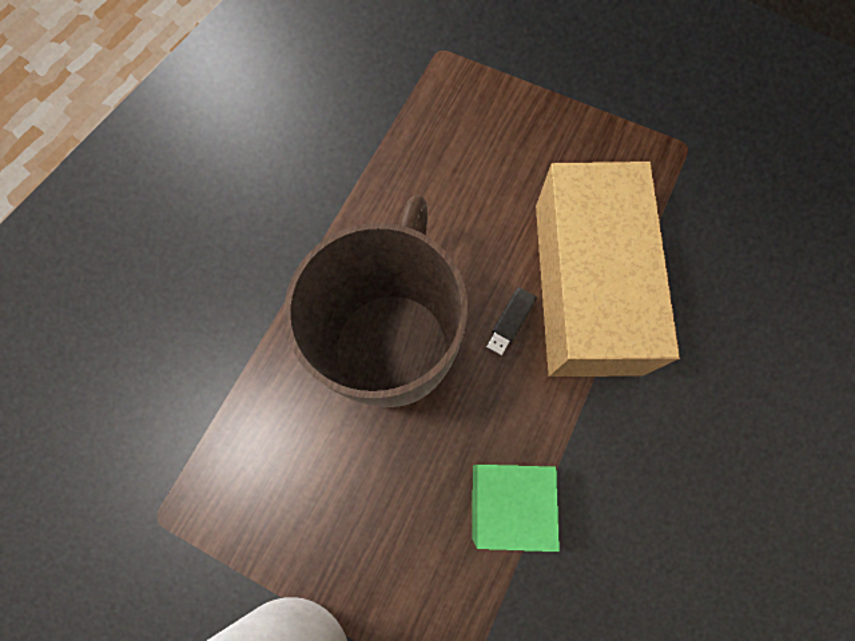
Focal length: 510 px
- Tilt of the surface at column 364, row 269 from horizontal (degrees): 86 degrees
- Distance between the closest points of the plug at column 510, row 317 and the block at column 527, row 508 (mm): 75 mm
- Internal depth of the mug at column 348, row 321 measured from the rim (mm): 95 mm
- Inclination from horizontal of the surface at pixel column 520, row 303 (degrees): 1 degree
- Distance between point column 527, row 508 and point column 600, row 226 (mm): 179 mm
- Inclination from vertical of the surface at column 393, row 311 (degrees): 90 degrees
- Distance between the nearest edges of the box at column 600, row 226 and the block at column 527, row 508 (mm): 62 mm
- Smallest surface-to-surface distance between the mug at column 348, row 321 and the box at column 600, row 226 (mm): 63 mm
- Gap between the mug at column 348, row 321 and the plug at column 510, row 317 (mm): 25 mm
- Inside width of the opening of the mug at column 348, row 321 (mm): 91 mm
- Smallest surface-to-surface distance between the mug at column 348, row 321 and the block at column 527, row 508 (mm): 51 mm
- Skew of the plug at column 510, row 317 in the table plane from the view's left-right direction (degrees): 59 degrees
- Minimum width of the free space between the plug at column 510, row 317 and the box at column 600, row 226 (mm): 5 mm
